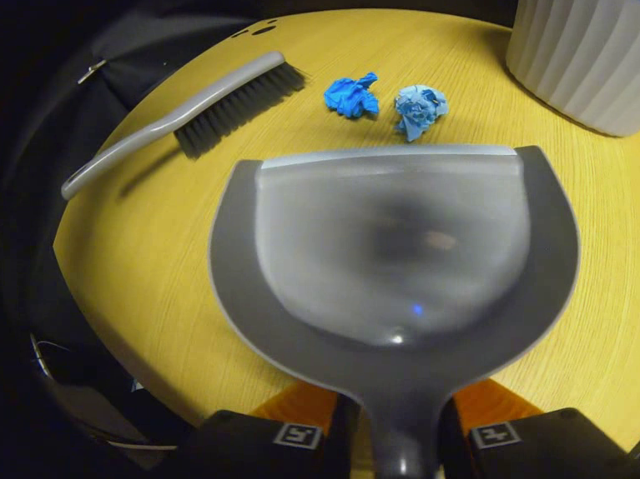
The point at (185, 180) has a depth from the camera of 9.5 in.
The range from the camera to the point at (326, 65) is 10.1 in.
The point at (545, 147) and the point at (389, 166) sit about 5.8 in from each other.
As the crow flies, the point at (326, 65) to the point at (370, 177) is 8.4 in.
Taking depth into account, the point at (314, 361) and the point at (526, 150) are 8.1 in apart.
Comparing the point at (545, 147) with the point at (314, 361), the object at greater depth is the point at (545, 147).
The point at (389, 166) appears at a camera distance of 6.3 in.
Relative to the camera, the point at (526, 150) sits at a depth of 5.3 in.
